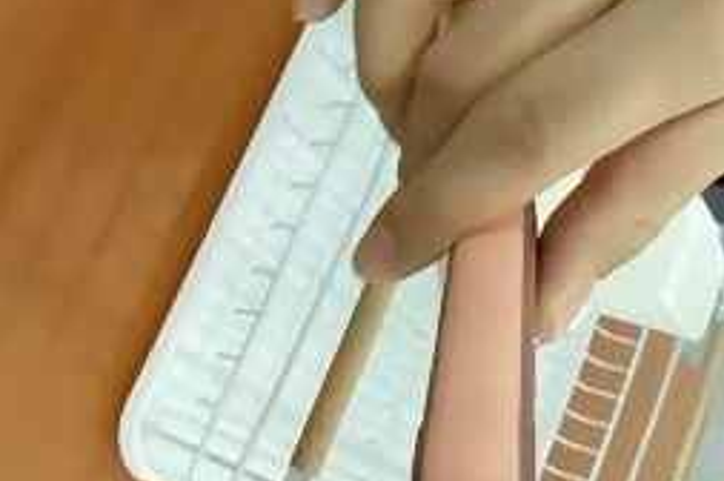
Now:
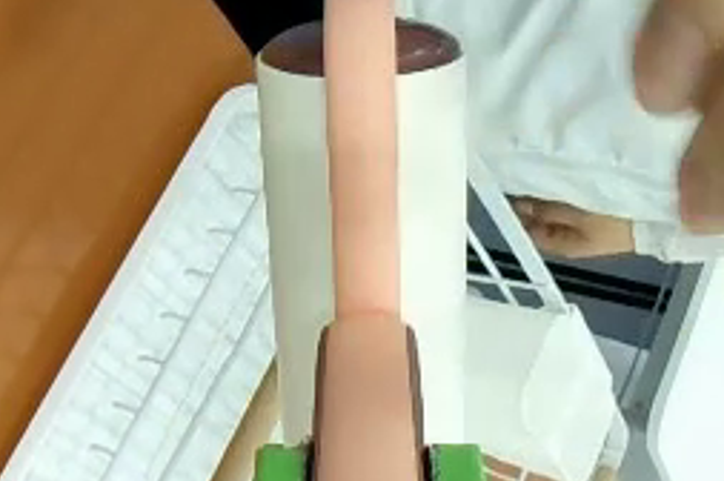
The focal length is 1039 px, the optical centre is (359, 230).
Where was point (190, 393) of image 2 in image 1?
[318, 262]
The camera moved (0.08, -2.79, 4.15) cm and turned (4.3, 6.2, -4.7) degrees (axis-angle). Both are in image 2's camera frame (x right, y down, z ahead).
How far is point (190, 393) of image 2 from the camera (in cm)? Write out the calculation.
Match in image 1: (318, 262)
Lens distortion: small
Corrected for the turn = (318, 262) rotated by (-4.3, -6.2, 4.7) degrees = (198, 333)
Disparity in y = 333 − 393 = -60 px
Pixels from centre = 333 − 230 = 103 px
Depth = (focal length × move down − pixels from centre × move ahead) ÷ disparity = (1039 × (-2.79) − 103 × 4.15) ÷ (-60) = (-2898.81 − 427.45) ÷ (-60) = -3326.26 ÷ (-60) = 55.4 cm
